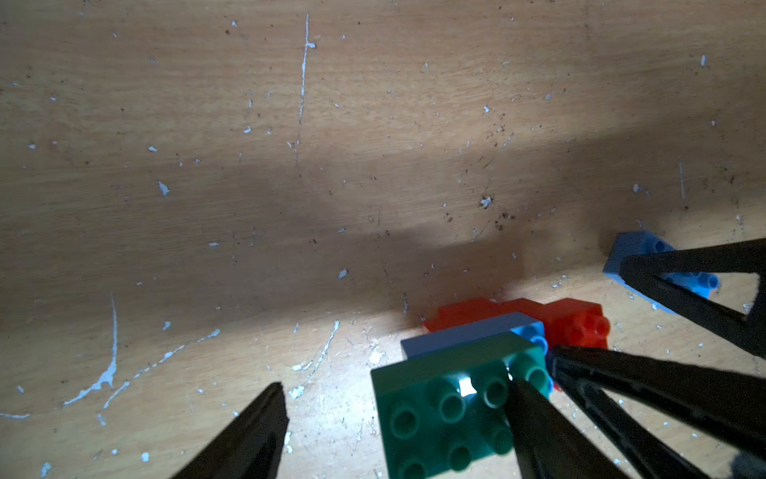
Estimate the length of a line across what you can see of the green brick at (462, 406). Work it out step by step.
True size ≈ 5.6 cm
Opposite edges: (380, 429), (552, 382)
Size in pixels = sqrt((552 - 380)^2 + (429 - 382)^2) = 178 px
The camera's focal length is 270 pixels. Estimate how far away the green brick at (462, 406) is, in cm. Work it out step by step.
Distance = focal length * true size / size in pixels = 270 * 5.6 / 178 = 8.5 cm
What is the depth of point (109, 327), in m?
0.140
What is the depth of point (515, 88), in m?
0.174
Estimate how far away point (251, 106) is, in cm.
14.9
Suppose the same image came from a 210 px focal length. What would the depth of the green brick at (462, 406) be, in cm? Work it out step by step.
Distance = focal length * true size / size in pixels = 210 * 5.6 / 178 = 6.6 cm
